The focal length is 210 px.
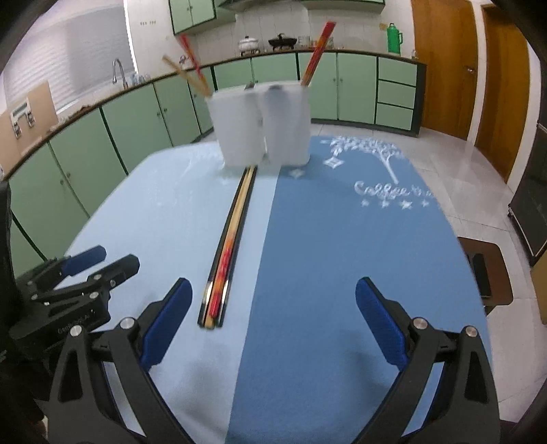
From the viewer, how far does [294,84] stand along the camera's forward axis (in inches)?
10.42

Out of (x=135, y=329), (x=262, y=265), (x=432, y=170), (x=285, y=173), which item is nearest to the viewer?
(x=135, y=329)

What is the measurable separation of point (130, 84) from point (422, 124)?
3.24 meters

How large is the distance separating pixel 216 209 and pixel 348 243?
163mm

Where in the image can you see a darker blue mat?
[342,257]

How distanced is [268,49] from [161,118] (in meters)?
1.50

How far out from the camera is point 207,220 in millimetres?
244

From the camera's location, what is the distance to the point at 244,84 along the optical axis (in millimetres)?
1816

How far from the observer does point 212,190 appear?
0.29m

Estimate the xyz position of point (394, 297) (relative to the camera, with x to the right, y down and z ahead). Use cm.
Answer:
(10.1, 6.3, 14.8)

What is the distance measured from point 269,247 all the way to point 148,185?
0.906ft

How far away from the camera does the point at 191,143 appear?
1.80 m

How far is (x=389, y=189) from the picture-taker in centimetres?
24.9

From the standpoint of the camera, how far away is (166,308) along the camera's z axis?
78 millimetres

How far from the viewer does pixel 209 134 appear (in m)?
2.04

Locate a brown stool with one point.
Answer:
[501,276]

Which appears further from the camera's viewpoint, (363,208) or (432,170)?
(432,170)

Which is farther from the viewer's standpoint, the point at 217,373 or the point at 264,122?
the point at 264,122

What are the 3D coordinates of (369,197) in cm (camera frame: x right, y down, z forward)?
(11.9, -3.2, 24.1)
